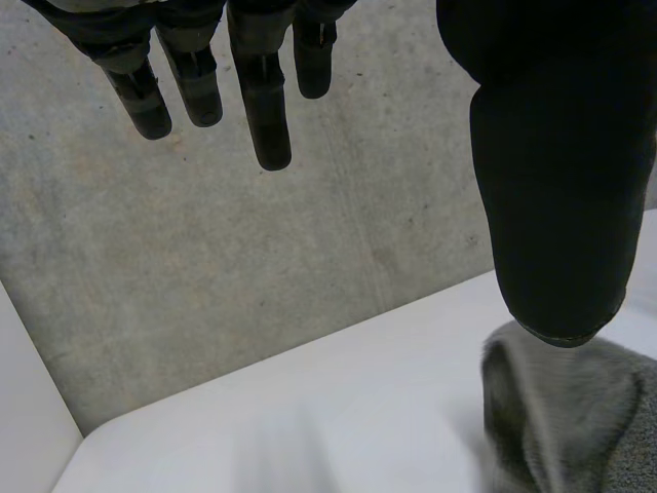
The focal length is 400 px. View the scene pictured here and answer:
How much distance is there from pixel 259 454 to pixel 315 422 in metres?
0.079

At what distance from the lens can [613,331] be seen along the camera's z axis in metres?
0.521

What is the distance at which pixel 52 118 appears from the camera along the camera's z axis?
597mm

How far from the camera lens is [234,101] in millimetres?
646

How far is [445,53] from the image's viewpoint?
28.05 inches

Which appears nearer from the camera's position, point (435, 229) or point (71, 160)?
point (71, 160)

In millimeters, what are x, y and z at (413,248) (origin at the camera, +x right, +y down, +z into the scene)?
(158, -4, 764)

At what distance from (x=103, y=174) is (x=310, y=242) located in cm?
34.9

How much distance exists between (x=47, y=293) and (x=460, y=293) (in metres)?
0.703

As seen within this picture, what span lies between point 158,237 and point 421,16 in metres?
0.583

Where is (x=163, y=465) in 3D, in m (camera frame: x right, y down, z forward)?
(-0.217, 0.283, 0.523)

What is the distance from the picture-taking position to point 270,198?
2.258 feet

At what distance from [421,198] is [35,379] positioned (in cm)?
70.0

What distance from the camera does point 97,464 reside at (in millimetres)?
569

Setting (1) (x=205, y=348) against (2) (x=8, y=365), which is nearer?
(2) (x=8, y=365)

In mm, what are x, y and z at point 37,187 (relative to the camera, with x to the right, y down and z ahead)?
(-445, -95, 608)

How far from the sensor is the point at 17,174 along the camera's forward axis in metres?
0.599

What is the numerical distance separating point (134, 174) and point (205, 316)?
10.30 inches

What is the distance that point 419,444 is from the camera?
1.430 ft

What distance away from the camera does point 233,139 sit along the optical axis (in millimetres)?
658
